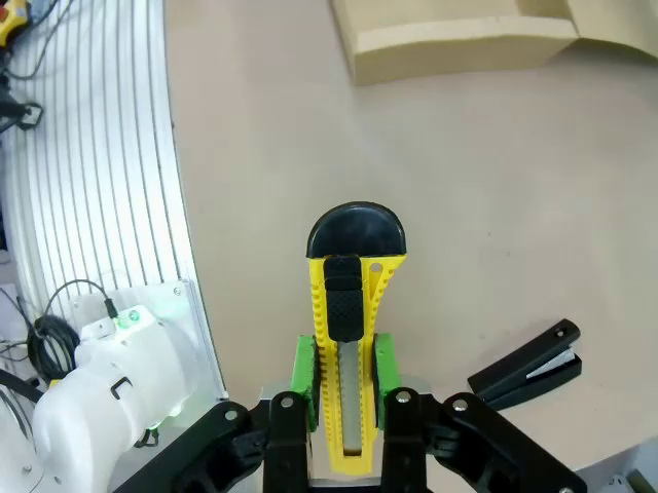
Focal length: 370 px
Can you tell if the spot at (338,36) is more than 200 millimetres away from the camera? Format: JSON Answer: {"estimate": true}
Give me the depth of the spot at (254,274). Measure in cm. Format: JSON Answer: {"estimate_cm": 34.5}
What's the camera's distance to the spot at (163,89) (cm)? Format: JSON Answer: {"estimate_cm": 46.3}
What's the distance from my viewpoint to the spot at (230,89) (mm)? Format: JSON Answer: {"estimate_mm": 321}
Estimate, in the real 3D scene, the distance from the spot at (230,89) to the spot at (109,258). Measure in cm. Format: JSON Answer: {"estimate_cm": 34.8}
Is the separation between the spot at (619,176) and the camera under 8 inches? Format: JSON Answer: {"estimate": false}
